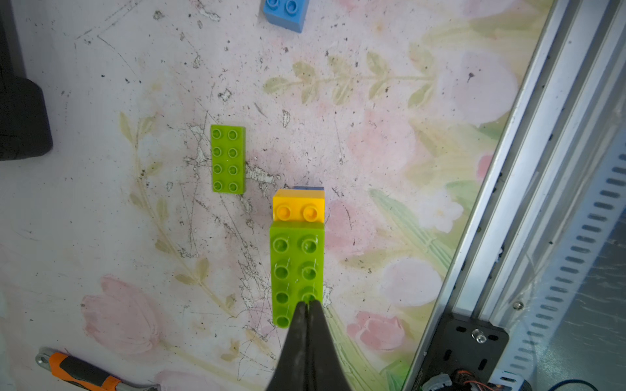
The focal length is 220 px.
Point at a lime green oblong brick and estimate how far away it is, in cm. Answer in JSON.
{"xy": [295, 271], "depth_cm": 12.5}
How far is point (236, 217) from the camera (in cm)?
24.3
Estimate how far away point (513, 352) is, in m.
0.23
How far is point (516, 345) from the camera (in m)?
0.24
